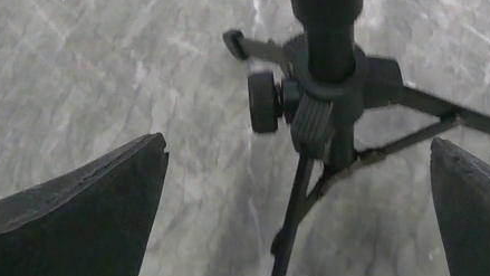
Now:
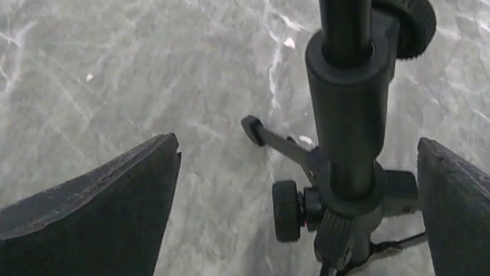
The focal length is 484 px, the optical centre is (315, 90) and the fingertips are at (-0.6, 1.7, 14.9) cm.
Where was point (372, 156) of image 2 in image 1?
[348, 19]
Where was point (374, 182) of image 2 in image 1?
[354, 64]
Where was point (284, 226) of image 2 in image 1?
[260, 113]
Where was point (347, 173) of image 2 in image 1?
[324, 45]
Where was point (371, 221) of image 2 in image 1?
[351, 110]
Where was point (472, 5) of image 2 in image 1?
out of view
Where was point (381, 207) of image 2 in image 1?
[362, 93]
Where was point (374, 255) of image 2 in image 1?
[358, 162]
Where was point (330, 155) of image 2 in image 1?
[306, 28]
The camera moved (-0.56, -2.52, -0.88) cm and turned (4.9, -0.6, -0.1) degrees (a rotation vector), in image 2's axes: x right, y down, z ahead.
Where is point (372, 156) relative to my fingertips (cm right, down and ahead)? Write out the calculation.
Match in image 1: (348, 19)
Lens distortion: small
Without the rotation = (348, 19) rotated by (-4.9, 0.6, 0.1) degrees = (353, 61)
Shift in y = 61 - 156 = -95 px
Pixels from centre = 61 - 90 = -29 px
Depth = (focal length × move down - pixels from centre × move ahead) / shift = (484 × (-2.52) - (-29) × (-0.88)) / (-95) = (-1219.68 - 25.52) / (-95) = -1245.2 / (-95) = 13.1 cm
Right of the camera = (x - centre x) × depth / focal length = (372 - 315) × 13.1 / 484 = 1.5 cm
Down from the camera = (y - centre y) × depth / focal length = (156 - 90) × 13.1 / 484 = 1.8 cm
From the fingertips = (right, down, depth) - fingertips = (1.5, 1.8, 13.1) - (-0.6, 1.7, 14.9) = (2.1, 0.1, -1.8) cm
Would closing now pinch that exact spot? maybe
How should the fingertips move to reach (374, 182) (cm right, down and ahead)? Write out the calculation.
Match in image 1: (354, 64)
Lens distortion: small
Without the rotation = (354, 64) rotated by (-4.9, 0.6, 0.1) degrees = (359, 105)
Shift in y = 105 - 182 = -77 px
Pixels from centre = 105 - 90 = 15 px
Depth = (focal length × move down - pixels from centre × move ahead) / shift = (484 × (-2.52) - 15 × (-0.88)) / (-77) = (-1219.68 - (-13.2)) / (-77) = -1206.48 / (-77) = 15.7 cm
Right of the camera = (x - centre x) × depth / focal length = (374 - 315) × 15.7 / 484 = 1.9 cm
Down from the camera = (y - centre y) × depth / focal length = (182 - 90) × 15.7 / 484 = 3.0 cm
From the fingertips = (right, down, depth) - fingertips = (1.9, 3.0, 15.7) - (-0.6, 1.7, 14.9) = (2.5, 1.3, 0.8) cm
Would closing now pinch that exact spot? maybe
